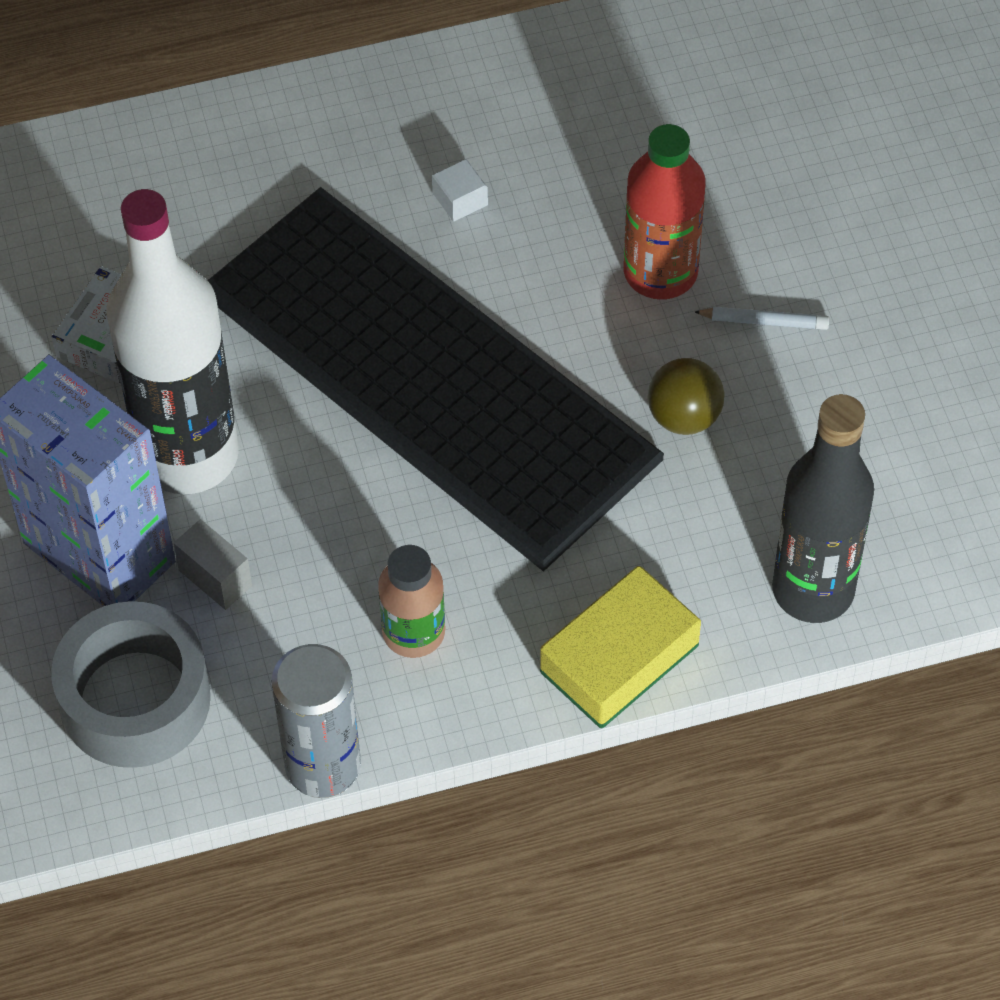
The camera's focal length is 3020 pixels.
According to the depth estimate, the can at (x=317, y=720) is seven feet from the camera.
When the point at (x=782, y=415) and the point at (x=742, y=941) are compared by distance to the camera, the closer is the point at (x=782, y=415).
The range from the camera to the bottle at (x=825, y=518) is seven feet.
